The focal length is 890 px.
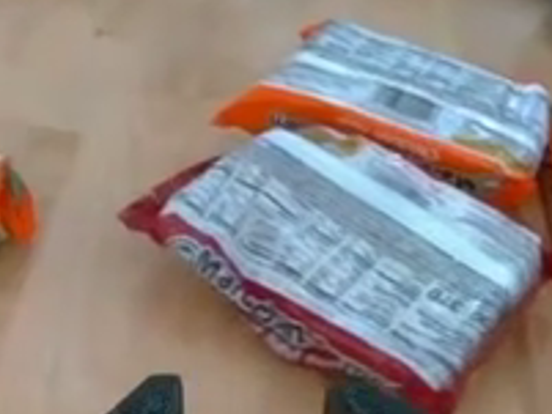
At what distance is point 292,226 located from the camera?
1.093 feet

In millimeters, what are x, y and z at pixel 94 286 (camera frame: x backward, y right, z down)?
(-329, -69, 30)

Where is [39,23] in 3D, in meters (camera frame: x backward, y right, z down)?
(-0.468, -0.126, -0.097)

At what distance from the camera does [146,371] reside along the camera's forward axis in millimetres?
302

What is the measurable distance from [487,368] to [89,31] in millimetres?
271

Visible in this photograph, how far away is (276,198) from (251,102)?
7.3 cm

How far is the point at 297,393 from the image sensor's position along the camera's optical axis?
1.013 feet

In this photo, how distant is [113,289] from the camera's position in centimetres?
33.0

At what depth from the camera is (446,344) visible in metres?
0.302

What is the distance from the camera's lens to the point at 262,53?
0.490 meters

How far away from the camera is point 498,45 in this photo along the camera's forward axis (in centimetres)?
55.2

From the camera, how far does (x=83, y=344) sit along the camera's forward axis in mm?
306

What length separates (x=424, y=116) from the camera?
399 mm

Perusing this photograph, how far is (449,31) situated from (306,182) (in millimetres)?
246

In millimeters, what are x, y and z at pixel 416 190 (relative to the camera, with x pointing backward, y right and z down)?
(-353, 53, -6)
